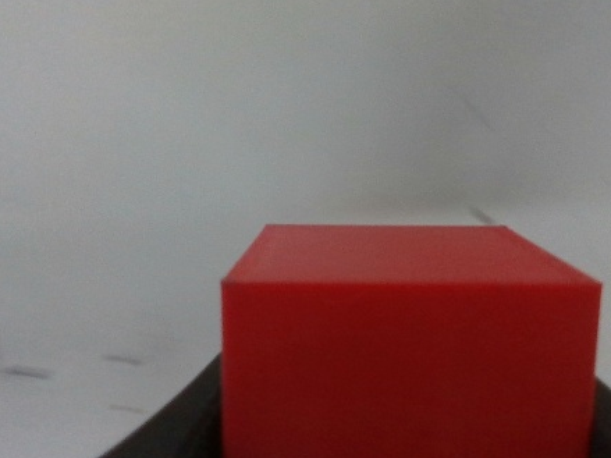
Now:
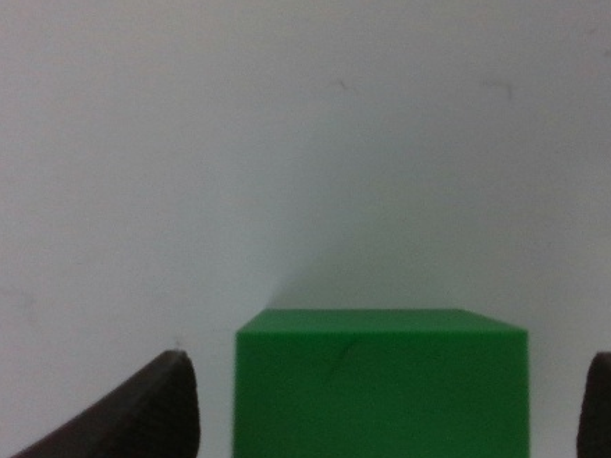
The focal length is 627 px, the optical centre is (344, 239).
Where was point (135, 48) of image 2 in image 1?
out of view
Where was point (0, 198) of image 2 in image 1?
out of view
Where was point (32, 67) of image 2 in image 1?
out of view
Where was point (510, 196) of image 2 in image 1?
out of view
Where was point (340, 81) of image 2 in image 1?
out of view
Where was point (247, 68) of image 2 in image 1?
out of view
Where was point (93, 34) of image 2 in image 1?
out of view
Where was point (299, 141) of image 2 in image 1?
out of view
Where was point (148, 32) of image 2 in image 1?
out of view
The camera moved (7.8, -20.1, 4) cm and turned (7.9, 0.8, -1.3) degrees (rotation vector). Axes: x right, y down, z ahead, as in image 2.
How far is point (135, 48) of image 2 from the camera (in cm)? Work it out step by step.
Match in image 1: out of view, so can't triangulate
Estimated depth ≈ 15.3 cm
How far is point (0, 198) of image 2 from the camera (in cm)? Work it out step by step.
Match in image 1: out of view, so can't triangulate
Estimated depth ≈ 14.7 cm
